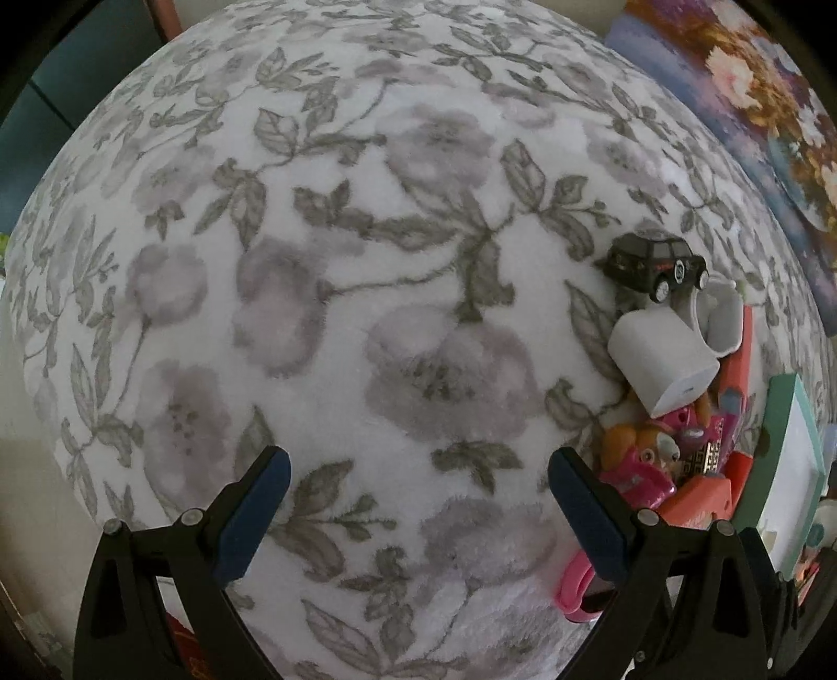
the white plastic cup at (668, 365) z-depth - 0.098 m.
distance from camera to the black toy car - 0.110 m.
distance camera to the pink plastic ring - 0.112 m.
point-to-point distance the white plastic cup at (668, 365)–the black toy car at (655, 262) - 0.048 m.
